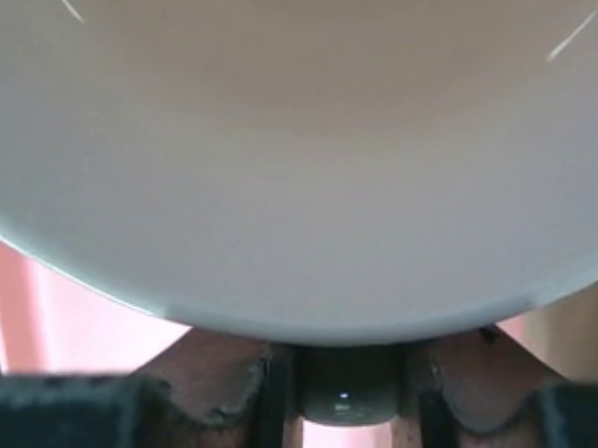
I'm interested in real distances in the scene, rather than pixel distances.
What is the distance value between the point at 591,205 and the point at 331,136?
0.123 feet

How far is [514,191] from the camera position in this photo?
88 millimetres

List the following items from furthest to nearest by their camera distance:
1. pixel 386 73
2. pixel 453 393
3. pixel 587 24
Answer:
pixel 386 73 → pixel 587 24 → pixel 453 393

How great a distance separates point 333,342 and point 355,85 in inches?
1.81

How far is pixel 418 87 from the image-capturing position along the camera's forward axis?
0.111m

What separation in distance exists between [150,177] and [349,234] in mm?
24

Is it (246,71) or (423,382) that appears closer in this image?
(423,382)

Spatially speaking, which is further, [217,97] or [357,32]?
[357,32]

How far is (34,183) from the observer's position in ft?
0.276

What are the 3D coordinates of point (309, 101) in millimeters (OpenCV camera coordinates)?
(2, -18, 112)

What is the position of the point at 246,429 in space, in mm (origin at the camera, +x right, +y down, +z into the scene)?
(-4, 17, 68)

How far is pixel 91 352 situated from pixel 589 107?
0.176 m

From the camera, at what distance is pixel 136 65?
0.105 meters

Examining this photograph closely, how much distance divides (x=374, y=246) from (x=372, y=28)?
0.177 feet

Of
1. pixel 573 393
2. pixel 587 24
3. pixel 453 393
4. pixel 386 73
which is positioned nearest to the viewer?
pixel 573 393

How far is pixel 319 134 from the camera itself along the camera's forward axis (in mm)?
105

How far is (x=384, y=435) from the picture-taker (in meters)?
0.232

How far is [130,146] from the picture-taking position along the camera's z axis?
0.094 meters

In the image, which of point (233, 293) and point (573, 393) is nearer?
point (573, 393)

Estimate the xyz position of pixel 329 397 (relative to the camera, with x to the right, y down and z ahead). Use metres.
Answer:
(0.005, 0.024, 0.112)

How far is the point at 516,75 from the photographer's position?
0.102 meters

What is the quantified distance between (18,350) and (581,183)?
0.187 m

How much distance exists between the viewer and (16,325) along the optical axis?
0.224 metres
